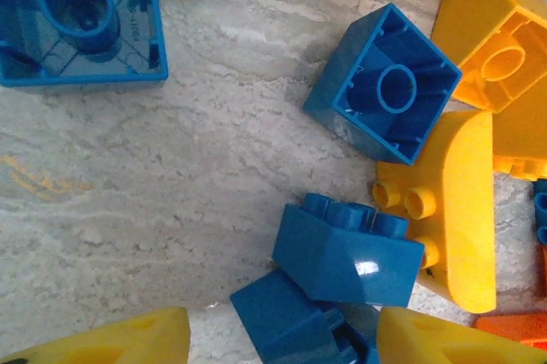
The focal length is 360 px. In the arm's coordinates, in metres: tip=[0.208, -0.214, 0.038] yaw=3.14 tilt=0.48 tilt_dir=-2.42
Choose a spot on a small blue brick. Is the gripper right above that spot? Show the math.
Small blue brick: at (345, 253)
Spot straight below the gripper: (283, 327)
Offset right in the image ~ 0.015 m
Offset up in the image ~ 0.020 m
Image right, in the arm's axes = (cos(yaw), sin(yaw)) = (cos(3.14), sin(3.14)) = (-1.000, 0.002)
Image up, in the arm's axes = (-sin(yaw), cos(yaw)) = (-0.002, -1.000)
Move = offset right * image right + offset up * image up = 0.015 * (-1.000, 0.002) + 0.020 * (-0.002, -1.000) = (-0.015, -0.020) m
Target = tip + move = (0.208, -0.214) + (-0.015, -0.020) = (0.193, -0.234) m
Length of the move = sqrt((-0.015)**2 + (-0.020)**2) = 0.025 m
Lined up (within 0.02 m)? 0.025 >= 0.02, so no
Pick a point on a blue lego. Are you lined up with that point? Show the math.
Blue lego: at (394, 100)
Spot straight below the gripper: (283, 327)
Offset right in the image ~ 0.038 m
Offset up in the image ~ 0.060 m
Image right, in the arm's axes = (cos(yaw), sin(yaw)) = (cos(3.14), sin(3.14)) = (-1.000, 0.002)
Image up, in the arm's axes = (-sin(yaw), cos(yaw)) = (-0.002, -1.000)
Move = offset right * image right + offset up * image up = 0.038 * (-1.000, 0.002) + 0.060 * (-0.002, -1.000) = (-0.038, -0.060) m
Target = tip + move = (0.208, -0.214) + (-0.038, -0.060) = (0.170, -0.274) m
Length of the move = sqrt((-0.038)**2 + (-0.060)**2) = 0.071 m
Lined up (within 0.02 m)? 0.071 >= 0.02, so no
